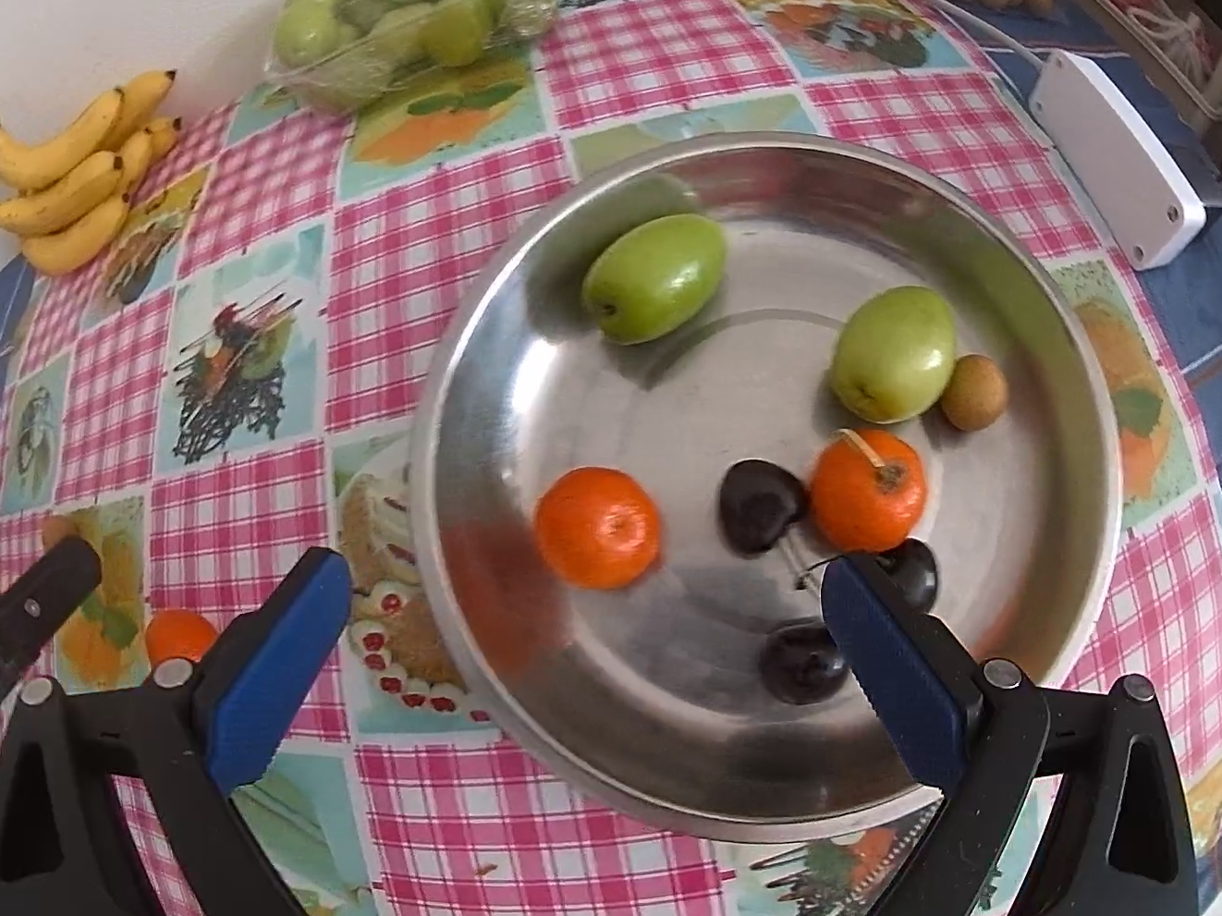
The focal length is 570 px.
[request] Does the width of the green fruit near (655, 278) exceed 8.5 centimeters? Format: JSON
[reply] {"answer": false}
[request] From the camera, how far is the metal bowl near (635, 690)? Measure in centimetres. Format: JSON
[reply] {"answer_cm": 16.0}
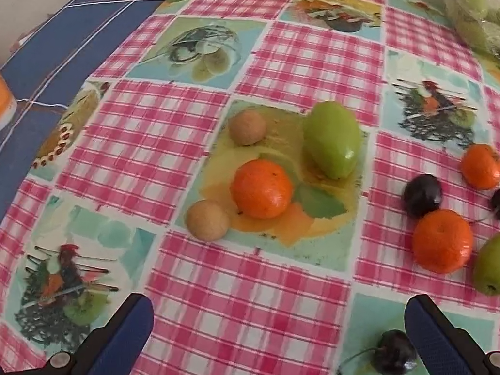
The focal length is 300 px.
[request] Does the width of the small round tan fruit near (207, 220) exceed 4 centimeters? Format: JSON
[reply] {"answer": false}
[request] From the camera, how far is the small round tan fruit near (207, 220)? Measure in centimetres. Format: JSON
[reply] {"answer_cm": 17.0}
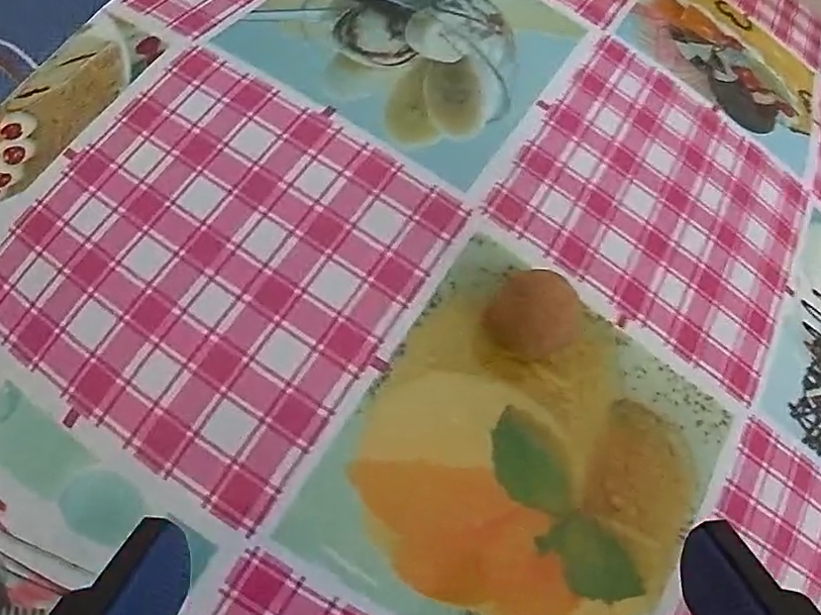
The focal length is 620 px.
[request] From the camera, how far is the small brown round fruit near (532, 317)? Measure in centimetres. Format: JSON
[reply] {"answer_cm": 17.6}
